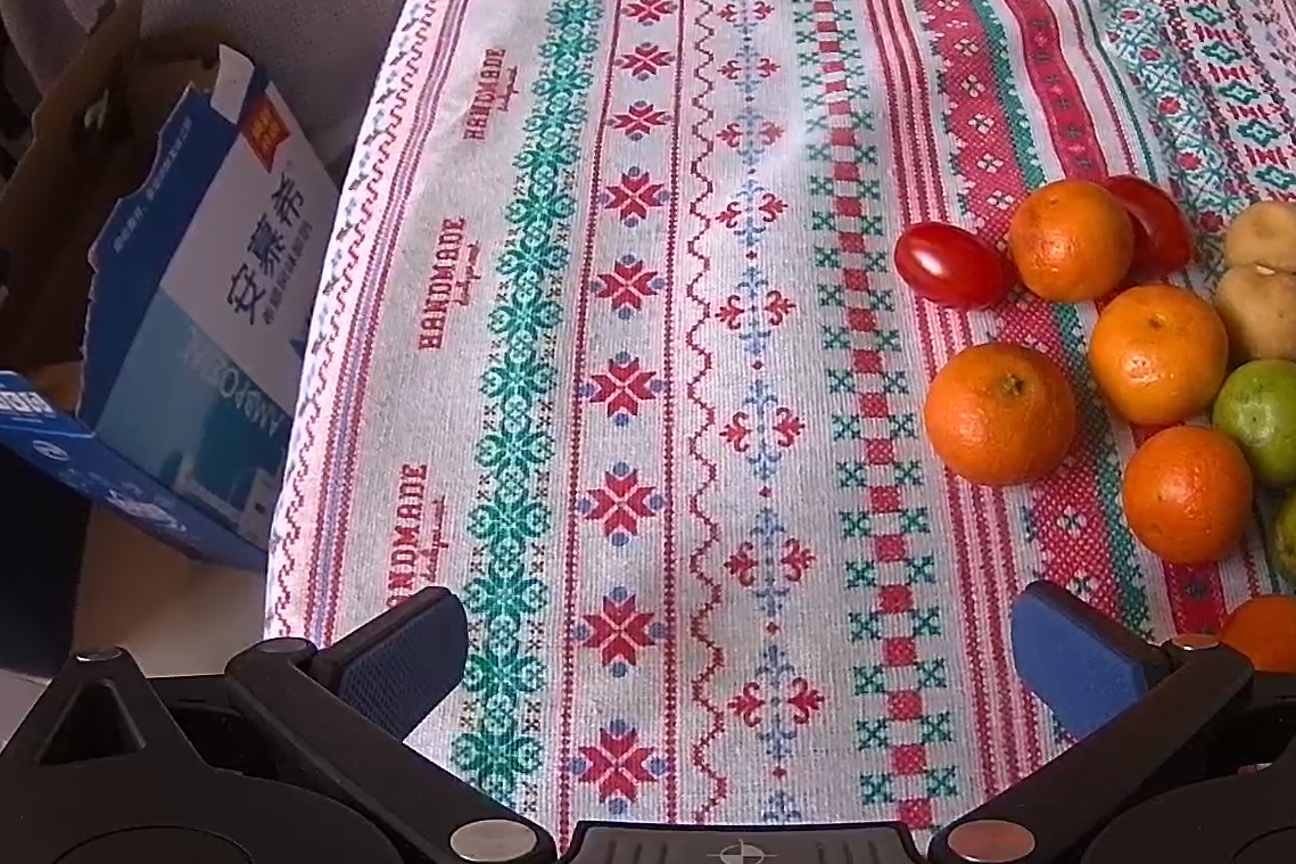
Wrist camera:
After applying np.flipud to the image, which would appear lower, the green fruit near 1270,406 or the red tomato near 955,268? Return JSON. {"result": "the red tomato"}
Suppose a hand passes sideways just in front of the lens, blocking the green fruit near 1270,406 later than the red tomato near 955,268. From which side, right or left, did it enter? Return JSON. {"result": "left"}
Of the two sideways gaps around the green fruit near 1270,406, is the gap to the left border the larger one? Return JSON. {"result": "yes"}
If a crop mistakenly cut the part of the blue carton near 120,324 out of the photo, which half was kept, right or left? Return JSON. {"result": "right"}
